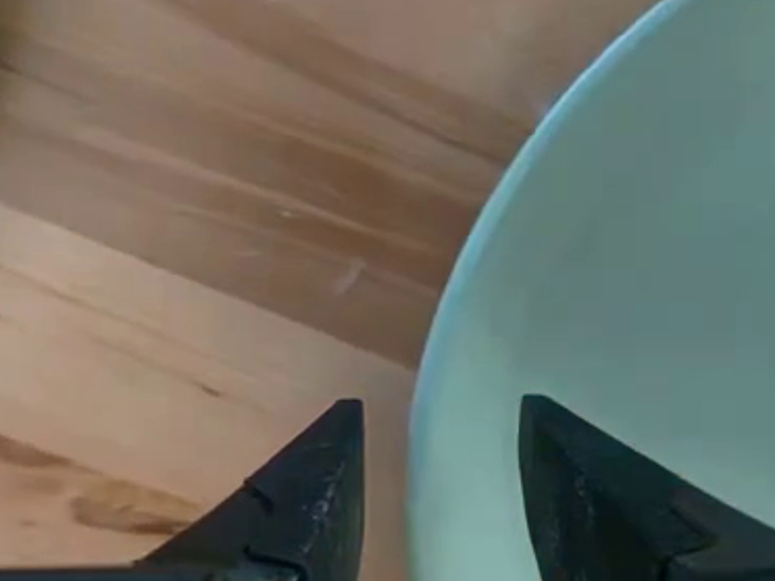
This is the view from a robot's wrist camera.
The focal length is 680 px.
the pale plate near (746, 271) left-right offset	7 cm right
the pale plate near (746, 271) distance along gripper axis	4 cm
